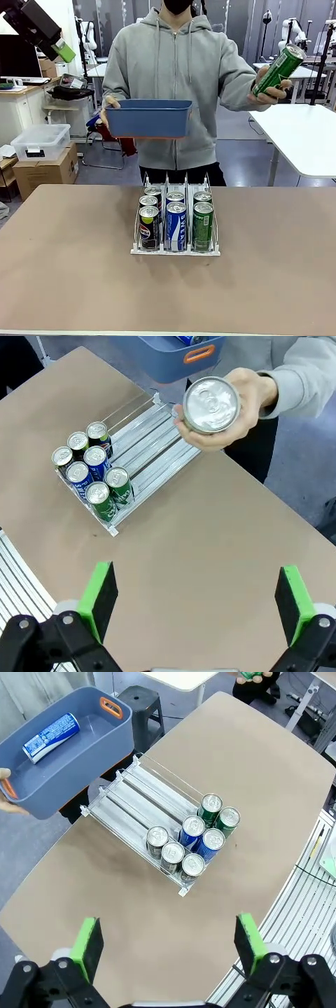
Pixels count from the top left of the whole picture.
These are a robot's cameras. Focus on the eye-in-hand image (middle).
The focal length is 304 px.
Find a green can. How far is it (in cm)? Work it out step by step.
Position in the image: (212, 406)
Edge pixels: (183, 407), (239, 403)
Size in pixels = sqrt((239 - 183)^2 + (407 - 403)^2) = 56 px
Real size: about 6.9 cm
Distance from the camera = focal length * real size / size in pixels = 304 * 6.9 / 56 = 37.5 cm
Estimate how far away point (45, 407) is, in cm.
88.3
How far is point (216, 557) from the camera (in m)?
0.718
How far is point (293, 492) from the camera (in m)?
1.810
